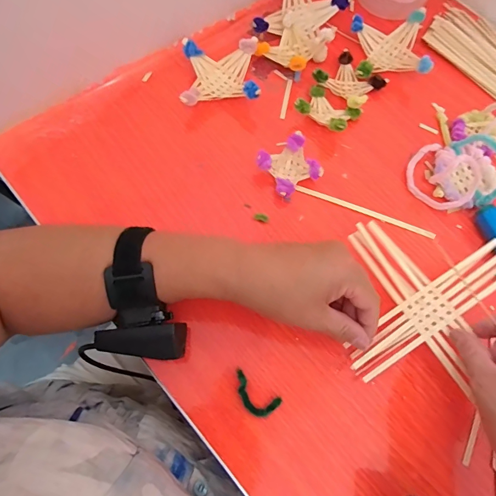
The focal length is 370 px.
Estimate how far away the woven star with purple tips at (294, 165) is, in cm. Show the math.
Endpoints: (261, 150), (288, 199)
True size ≈ 5.8 cm
Size in the image = √((288 − 261)² + (199 − 150)²) = 56 px
Depth = focal length × true size ÷ size in the image = 370 × 5.8 ÷ 56 = 38.3 cm
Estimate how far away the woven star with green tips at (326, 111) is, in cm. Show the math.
Endpoints: (295, 101), (359, 116)
True size ≈ 7.3 cm
Size in the image = √((359 − 295)² + (116 − 101)²) = 66 px
Depth = focal length × true size ÷ size in the image = 370 × 7.3 ÷ 66 = 40.9 cm
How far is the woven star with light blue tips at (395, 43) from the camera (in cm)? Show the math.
Endpoints: (353, 17), (432, 68)
True size ≈ 11.3 cm
Size in the image = √((432 − 353)² + (68 − 17)²) = 94 px
Depth = focal length × true size ÷ size in the image = 370 × 11.3 ÷ 94 = 44.5 cm
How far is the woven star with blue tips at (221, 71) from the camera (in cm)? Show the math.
Endpoints: (180, 93), (260, 93)
True size ≈ 9.1 cm
Size in the image = 260 − 180 = 80 px
Depth = focal length × true size ÷ size in the image = 370 × 9.1 ÷ 80 = 42.1 cm
